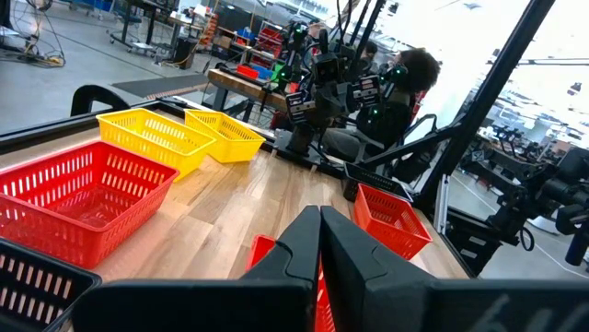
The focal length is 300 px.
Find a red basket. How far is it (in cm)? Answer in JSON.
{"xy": [80, 196], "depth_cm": 35.9}
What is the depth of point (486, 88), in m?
0.691
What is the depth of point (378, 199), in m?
0.614
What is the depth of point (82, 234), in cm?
26.2
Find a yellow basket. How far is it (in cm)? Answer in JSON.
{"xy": [236, 148], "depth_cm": 60.3}
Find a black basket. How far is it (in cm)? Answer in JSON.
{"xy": [43, 284], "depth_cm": 21.4}
